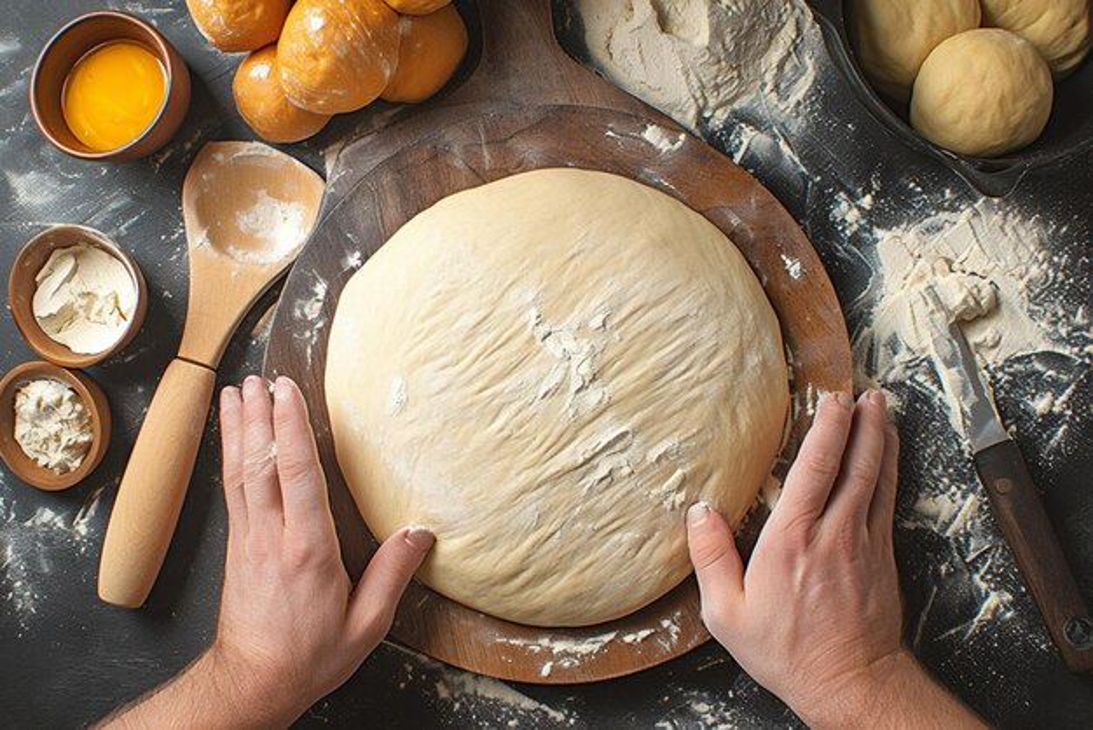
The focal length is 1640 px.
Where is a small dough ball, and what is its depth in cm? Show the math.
Pixel: (982, 93)
Endpoints: (912, 112), (1050, 75)
Size in pixels = sqrt((1050 - 912)**2 + (112 - 75)**2) = 143 px
Real size ~ 8.9 cm
Depth = focal length * real size / size in pixels = 1640 * 8.9 / 143 = 102.1 cm
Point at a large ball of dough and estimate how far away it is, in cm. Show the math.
Pixel: (554, 390)
Endpoints: (344, 474), (767, 306)
Size in pixels = sqrt((767 - 344)**2 + (474 - 306)**2) = 455 px
Real size ~ 27.7 cm
Depth = focal length * real size / size in pixels = 1640 * 27.7 / 455 = 99.8 cm
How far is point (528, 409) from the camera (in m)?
0.989
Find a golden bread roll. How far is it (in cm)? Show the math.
Pixel: (271, 102)
Endpoints: (241, 63), (301, 138)
Size in pixels = sqrt((301 - 241)**2 + (138 - 63)**2) = 96 px
Real size ~ 6.1 cm
Depth = focal length * real size / size in pixels = 1640 * 6.1 / 96 = 104.2 cm
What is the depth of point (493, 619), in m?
1.043
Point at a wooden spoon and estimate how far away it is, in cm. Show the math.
Pixel: (226, 285)
Endpoints: (114, 603), (268, 149)
Size in pixels = sqrt((268 - 114)**2 + (603 - 149)**2) = 479 px
Real size ~ 31.9 cm
Depth = focal length * real size / size in pixels = 1640 * 31.9 / 479 = 109.2 cm
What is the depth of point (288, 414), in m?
1.003
